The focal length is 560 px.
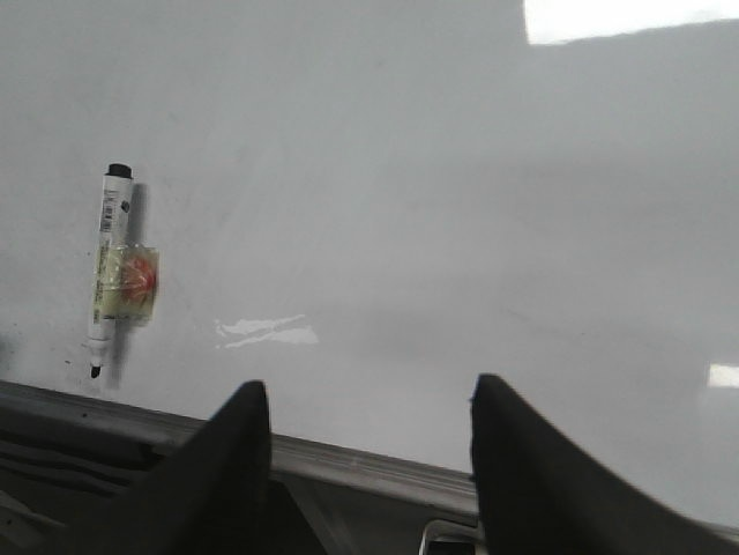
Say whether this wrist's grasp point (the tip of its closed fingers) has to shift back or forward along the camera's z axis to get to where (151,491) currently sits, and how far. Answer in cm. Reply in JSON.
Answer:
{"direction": "back", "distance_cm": 4.3}

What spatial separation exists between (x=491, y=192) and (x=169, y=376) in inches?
9.28

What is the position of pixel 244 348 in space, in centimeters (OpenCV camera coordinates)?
(-7.9, 5.1, 34.4)

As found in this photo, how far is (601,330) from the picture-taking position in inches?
10.13

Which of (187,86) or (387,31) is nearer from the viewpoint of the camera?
(387,31)

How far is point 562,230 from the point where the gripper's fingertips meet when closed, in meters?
0.177

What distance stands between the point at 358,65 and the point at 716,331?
21.8 cm

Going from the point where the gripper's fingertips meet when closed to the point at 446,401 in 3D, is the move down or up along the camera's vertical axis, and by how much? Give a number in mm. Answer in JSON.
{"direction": "down", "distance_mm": 38}

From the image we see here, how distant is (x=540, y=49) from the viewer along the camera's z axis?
0.270 m

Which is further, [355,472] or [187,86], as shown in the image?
[187,86]

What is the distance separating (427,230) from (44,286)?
0.301 metres

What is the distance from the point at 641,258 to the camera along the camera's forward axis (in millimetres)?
250

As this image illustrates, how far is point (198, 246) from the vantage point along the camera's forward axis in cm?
36.1

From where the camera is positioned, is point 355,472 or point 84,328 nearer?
point 355,472

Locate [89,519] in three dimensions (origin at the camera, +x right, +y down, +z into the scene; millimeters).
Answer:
(-34, 31, 69)

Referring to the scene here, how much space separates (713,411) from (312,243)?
0.690 ft

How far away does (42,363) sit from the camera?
417 millimetres

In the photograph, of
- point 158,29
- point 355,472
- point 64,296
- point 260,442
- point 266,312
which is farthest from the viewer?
point 64,296

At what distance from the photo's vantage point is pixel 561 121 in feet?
0.870

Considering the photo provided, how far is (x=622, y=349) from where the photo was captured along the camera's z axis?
25.3 centimetres

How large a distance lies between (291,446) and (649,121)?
24.9 centimetres

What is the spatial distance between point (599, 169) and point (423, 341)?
4.69 inches

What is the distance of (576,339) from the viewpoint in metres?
0.262

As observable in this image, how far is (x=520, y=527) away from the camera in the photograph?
0.285ft

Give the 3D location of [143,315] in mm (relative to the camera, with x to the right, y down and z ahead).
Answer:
(-153, 33, 378)

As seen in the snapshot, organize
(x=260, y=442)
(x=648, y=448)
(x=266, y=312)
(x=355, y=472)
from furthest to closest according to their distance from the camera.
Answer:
(x=266, y=312) → (x=355, y=472) → (x=648, y=448) → (x=260, y=442)

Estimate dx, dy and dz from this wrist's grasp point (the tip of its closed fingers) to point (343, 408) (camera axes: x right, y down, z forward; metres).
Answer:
(-0.018, 0.048, 0.197)
